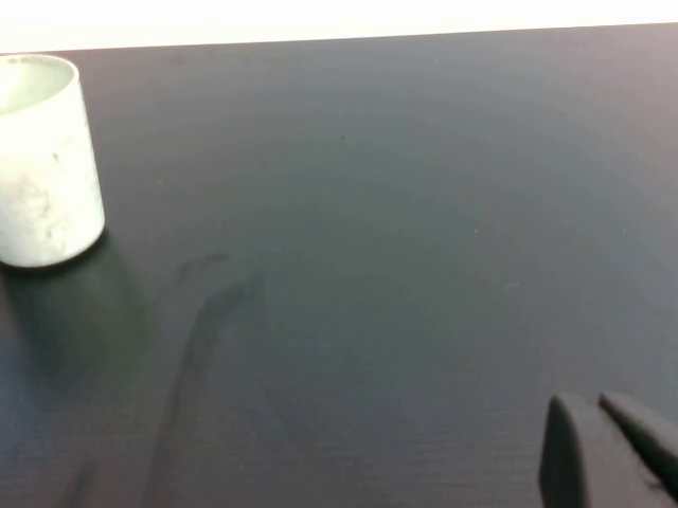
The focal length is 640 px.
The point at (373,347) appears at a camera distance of 249 millimetres.
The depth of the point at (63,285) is 282 millimetres.
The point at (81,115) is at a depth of 269 millimetres.
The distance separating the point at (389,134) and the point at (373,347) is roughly 163 millimetres.
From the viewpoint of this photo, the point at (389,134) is 370 millimetres away.
